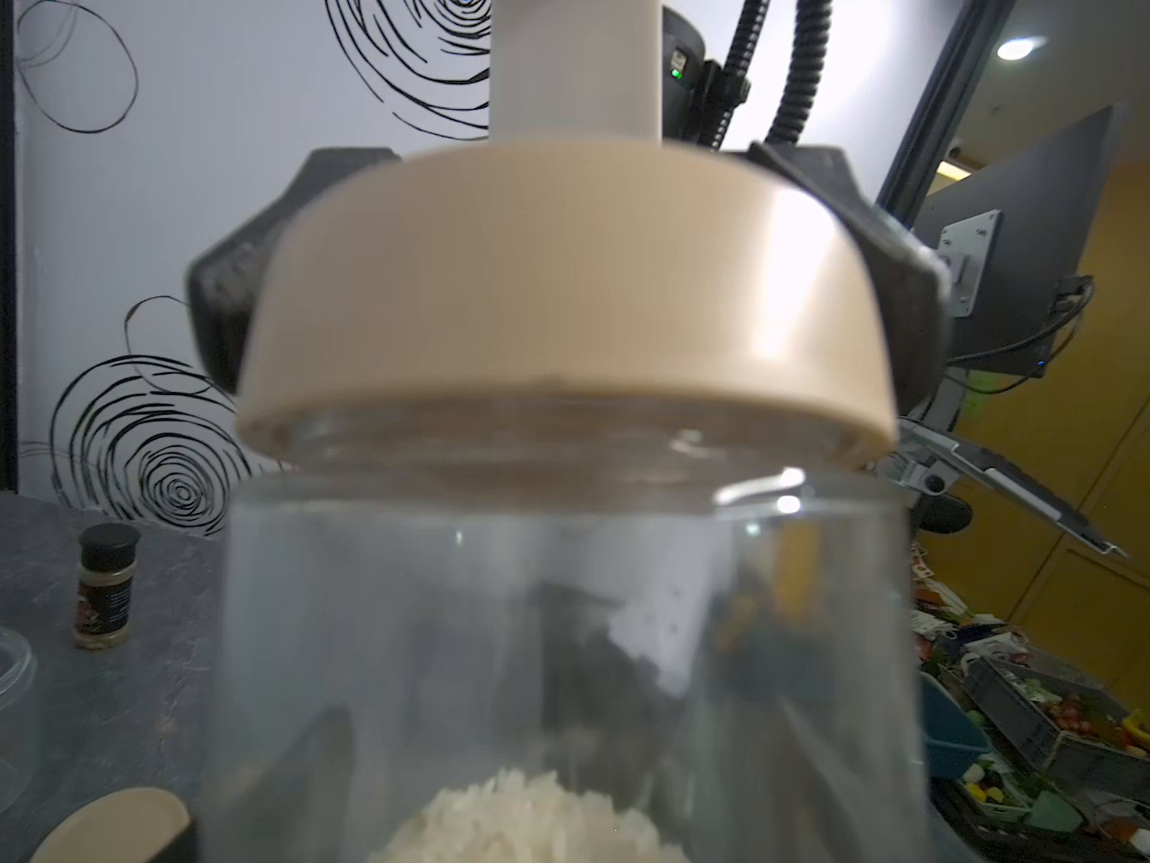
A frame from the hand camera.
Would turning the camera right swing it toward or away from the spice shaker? Away from.
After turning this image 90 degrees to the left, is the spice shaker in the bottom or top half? Bottom.
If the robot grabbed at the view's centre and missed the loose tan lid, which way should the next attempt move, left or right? Left.
